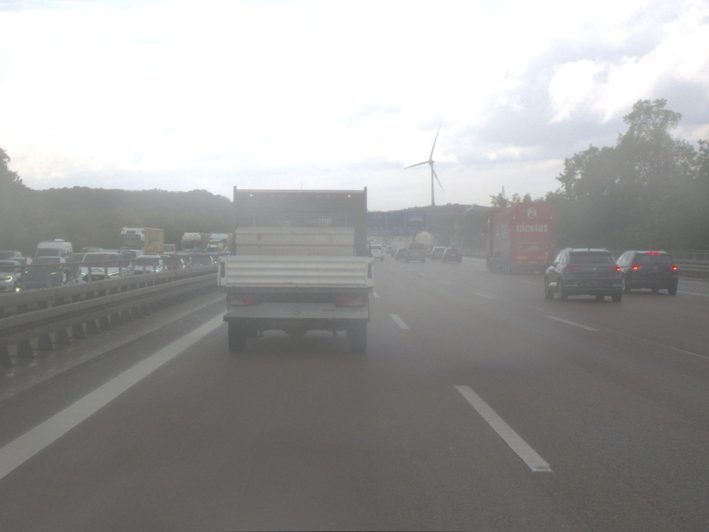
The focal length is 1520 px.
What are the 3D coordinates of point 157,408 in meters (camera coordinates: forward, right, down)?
(14.14, -1.84, 1.32)

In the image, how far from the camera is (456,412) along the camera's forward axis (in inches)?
551

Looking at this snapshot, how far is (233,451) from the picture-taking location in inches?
448

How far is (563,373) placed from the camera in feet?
61.1

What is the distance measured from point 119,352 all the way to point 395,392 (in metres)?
5.96

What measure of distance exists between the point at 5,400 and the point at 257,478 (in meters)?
4.69

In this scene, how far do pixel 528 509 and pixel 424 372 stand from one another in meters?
9.61

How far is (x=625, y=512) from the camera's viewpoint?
8.87 m

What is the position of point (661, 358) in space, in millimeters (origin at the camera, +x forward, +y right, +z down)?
(21398, 4317, 1292)

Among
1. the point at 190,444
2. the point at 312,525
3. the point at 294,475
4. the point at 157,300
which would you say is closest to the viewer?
the point at 312,525

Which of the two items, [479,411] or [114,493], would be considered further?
[479,411]

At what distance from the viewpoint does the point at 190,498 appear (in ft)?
30.4

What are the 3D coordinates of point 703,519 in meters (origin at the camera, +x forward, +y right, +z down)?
(8.58, 1.96, 1.42)

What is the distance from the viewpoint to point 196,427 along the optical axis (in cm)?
1271

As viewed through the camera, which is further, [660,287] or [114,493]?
[660,287]

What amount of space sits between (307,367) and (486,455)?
794cm

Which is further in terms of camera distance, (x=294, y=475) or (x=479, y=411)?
(x=479, y=411)

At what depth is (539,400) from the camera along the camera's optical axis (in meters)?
15.2

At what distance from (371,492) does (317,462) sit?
3.80ft

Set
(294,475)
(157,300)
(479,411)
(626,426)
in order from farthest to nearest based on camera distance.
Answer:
(157,300) > (479,411) > (626,426) > (294,475)

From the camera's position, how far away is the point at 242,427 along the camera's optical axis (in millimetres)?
12799

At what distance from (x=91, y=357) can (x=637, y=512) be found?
11312 millimetres

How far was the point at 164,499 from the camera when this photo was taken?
9150 millimetres
